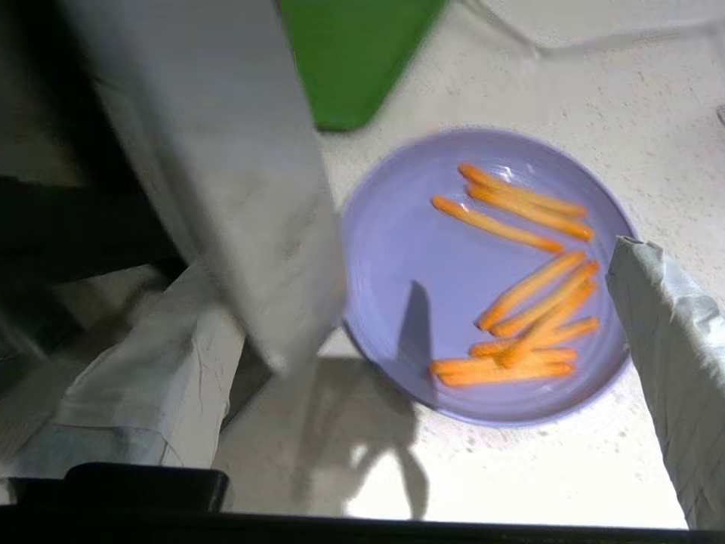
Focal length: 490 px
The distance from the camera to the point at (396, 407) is 0.286 metres.
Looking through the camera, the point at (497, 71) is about 0.369 metres away.
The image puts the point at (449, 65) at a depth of 0.371 metres.
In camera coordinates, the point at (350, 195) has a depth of 0.332 metres.
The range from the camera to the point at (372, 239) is 0.311 metres.
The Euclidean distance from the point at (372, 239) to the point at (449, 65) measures 0.162 metres.
